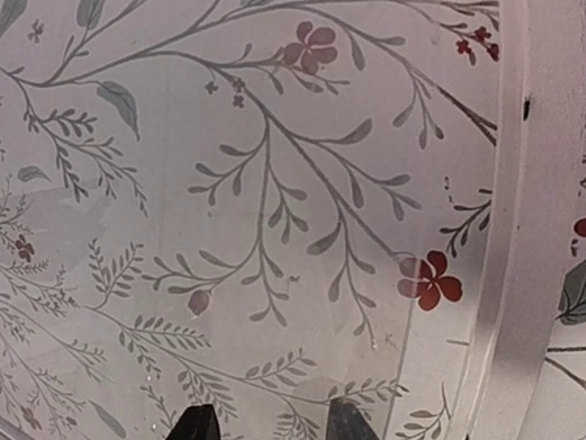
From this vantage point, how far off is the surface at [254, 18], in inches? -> 5 inches from the camera.
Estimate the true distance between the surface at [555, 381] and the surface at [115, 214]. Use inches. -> 7 inches
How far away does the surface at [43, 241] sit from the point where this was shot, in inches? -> It's about 7 inches away.
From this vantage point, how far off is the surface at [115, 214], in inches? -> The camera is 6 inches from the surface at [115, 214].
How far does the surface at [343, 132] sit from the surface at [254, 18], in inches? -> About 2 inches, straight-line.
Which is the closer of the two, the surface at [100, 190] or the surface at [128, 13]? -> Going with the surface at [128, 13].
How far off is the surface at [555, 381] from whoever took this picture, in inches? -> I'd say 5 inches.
